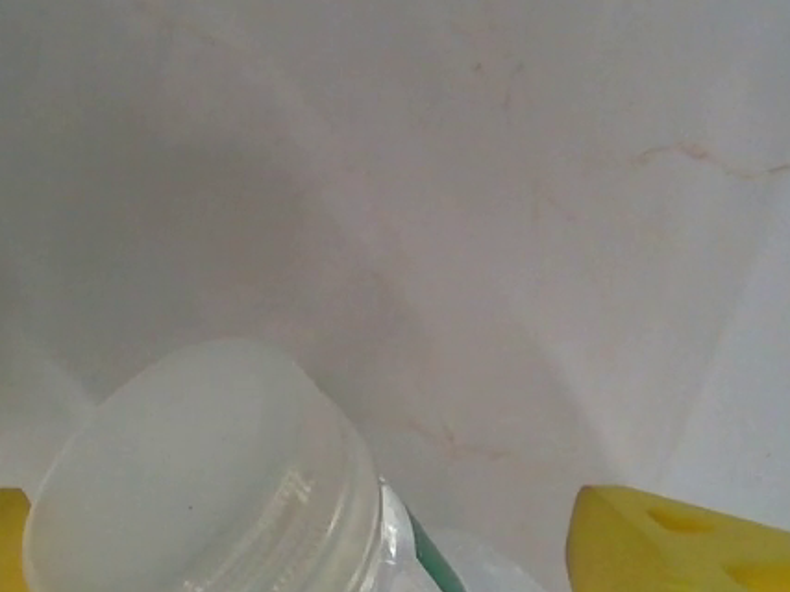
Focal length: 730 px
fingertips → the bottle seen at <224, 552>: 23 mm.
